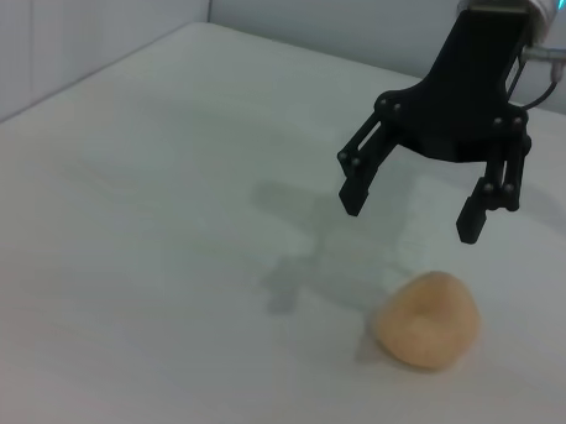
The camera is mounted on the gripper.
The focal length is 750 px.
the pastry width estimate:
0.06 m
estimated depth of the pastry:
0.47 m
